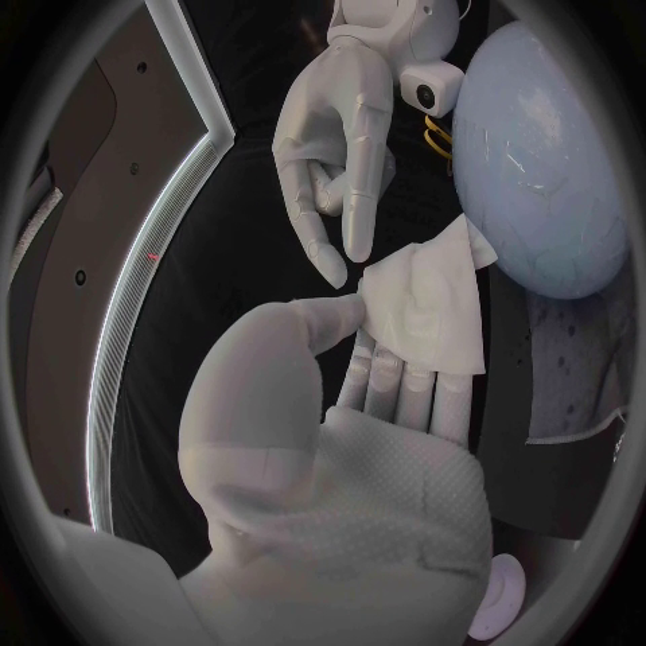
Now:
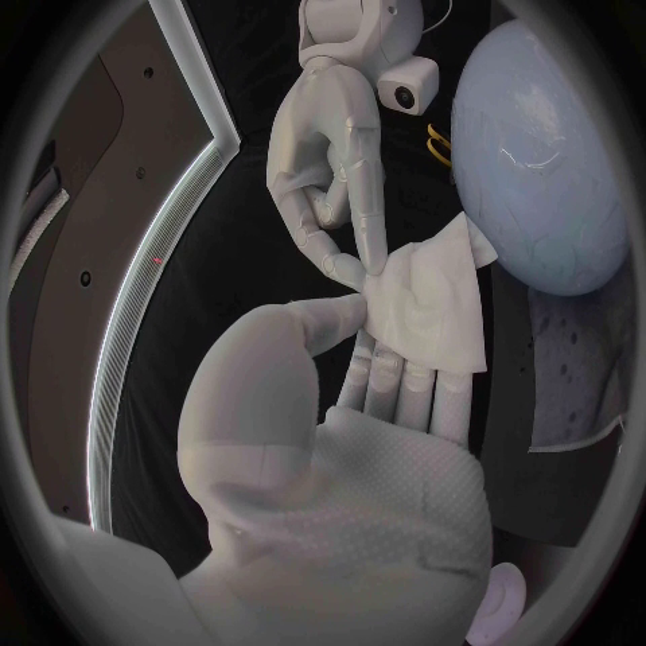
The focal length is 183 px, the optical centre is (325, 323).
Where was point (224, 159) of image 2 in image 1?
[218, 152]
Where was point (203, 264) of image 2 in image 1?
[199, 259]
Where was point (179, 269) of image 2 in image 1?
[174, 265]
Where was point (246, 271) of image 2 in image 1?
[242, 264]
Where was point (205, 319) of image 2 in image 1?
[201, 314]
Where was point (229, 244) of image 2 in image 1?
[224, 238]
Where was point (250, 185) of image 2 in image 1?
[246, 177]
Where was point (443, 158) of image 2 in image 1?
[440, 149]
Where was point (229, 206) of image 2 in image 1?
[224, 200]
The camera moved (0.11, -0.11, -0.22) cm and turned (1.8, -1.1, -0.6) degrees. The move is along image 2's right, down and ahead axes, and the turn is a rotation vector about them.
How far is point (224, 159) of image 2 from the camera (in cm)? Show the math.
Same point in image 1: (218, 152)
Lens distortion: too large to triangulate
Depth ≈ 108.1 cm
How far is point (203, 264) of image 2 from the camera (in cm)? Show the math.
Same point in image 1: (199, 259)
Lens distortion: too large to triangulate
Depth ≈ 85.0 cm
